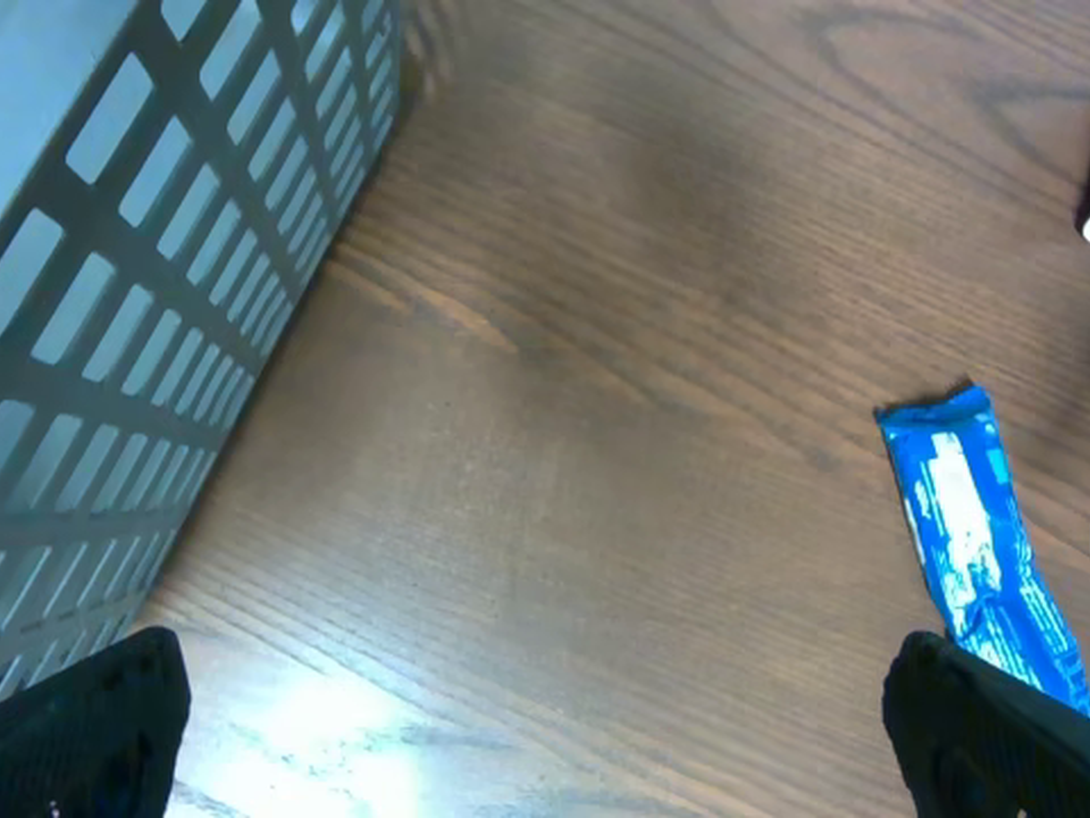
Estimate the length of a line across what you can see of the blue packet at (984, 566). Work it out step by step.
Real size: about 5.6 cm
Edges: (930, 586), (1030, 550)
Size in pixels = sqrt((1030 - 930)^2 + (586 - 550)^2) = 106 px
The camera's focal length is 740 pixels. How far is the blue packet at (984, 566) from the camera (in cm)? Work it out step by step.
Depth = focal length * real size / size in pixels = 740 * 5.6 / 106 = 39.1 cm
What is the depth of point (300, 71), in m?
0.236
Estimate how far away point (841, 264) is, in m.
0.406
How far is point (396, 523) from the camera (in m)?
0.362
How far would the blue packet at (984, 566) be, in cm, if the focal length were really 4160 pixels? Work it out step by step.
Depth = focal length * real size / size in pixels = 4160 * 5.6 / 106 = 219.8 cm
